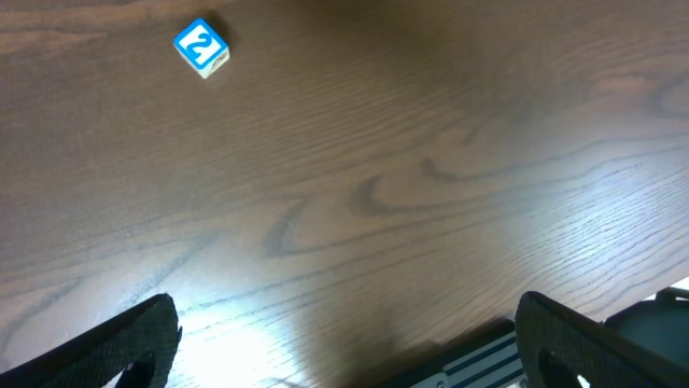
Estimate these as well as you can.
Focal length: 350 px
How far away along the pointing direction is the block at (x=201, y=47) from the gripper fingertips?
approx. 21.7 centimetres
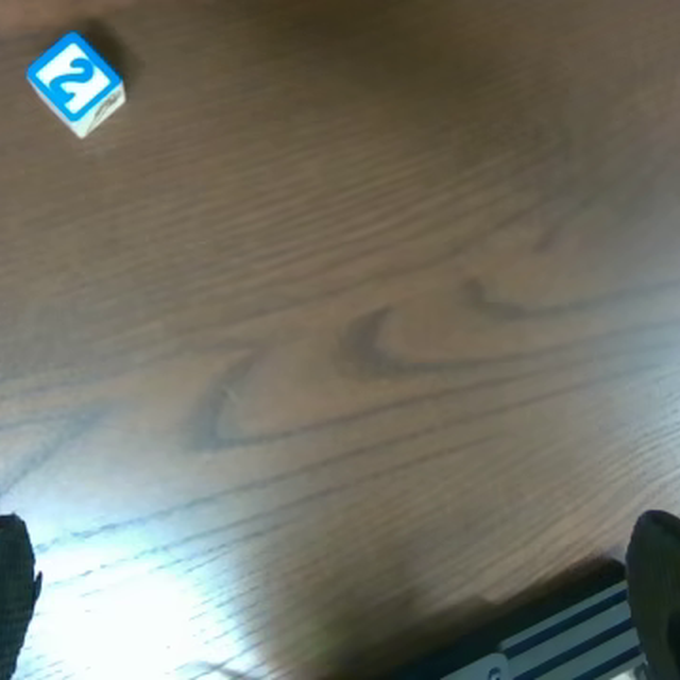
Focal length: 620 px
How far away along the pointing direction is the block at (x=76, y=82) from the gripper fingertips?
approx. 21.7 centimetres
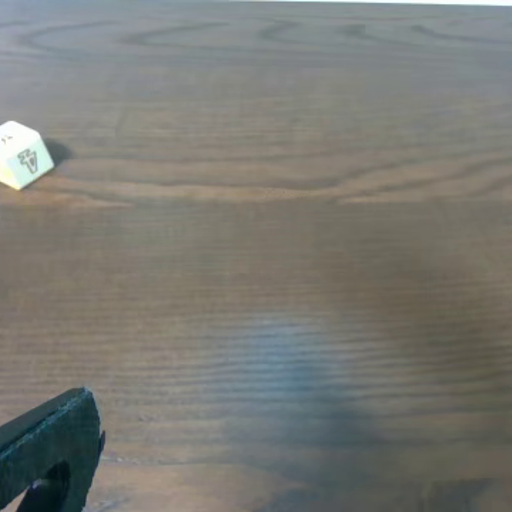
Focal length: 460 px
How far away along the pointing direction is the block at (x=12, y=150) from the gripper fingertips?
approx. 22.4 centimetres
